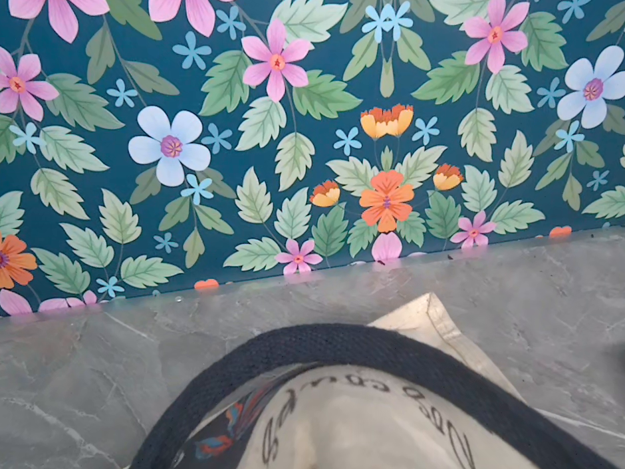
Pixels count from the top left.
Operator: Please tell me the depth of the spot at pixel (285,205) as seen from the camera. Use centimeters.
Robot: around 55.7 centimeters
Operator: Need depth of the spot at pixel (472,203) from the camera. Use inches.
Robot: around 22.5 inches
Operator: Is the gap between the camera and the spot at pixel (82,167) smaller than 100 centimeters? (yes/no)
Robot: yes
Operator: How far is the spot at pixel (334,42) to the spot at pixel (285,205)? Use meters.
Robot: around 0.187 meters
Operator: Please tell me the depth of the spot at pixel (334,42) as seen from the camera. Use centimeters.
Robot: around 46.1 centimeters
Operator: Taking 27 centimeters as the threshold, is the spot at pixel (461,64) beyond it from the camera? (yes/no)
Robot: yes
